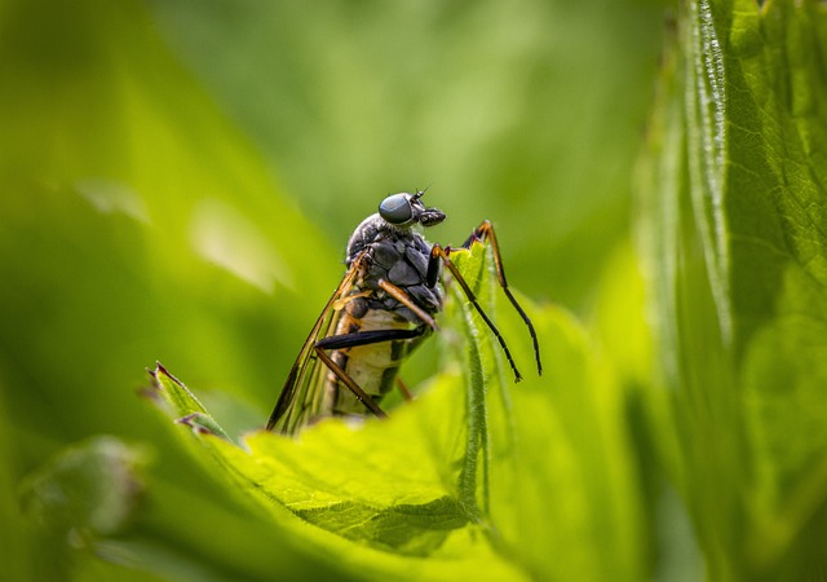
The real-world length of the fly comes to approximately 14 mm.
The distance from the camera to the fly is 68 mm.
